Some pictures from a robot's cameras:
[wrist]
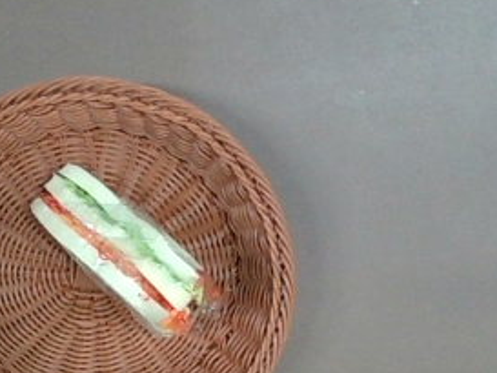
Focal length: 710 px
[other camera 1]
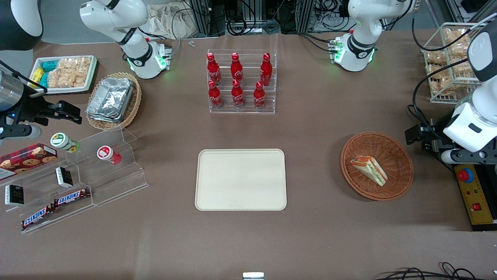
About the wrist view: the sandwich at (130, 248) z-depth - 44.7 centimetres.
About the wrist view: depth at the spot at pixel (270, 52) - 54.2 centimetres.
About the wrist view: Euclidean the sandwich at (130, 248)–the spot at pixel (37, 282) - 12.1 centimetres.
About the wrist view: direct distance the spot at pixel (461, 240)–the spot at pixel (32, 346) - 34.9 centimetres.
